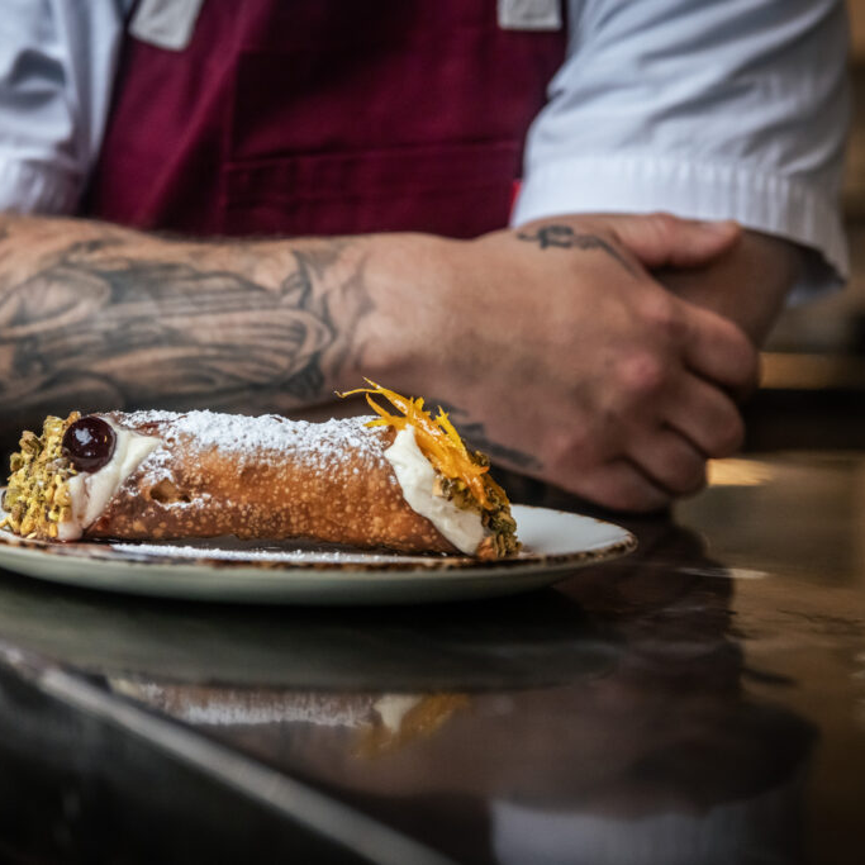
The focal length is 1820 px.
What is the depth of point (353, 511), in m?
0.565
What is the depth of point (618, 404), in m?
0.767
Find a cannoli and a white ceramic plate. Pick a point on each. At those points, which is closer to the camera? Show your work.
Cannoli: pixel (261, 480), depth ≈ 56.7 cm
White ceramic plate: pixel (274, 560), depth ≈ 50.4 cm
Comparison: 50.4 < 56.7
Answer: white ceramic plate
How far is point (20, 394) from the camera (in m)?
0.793
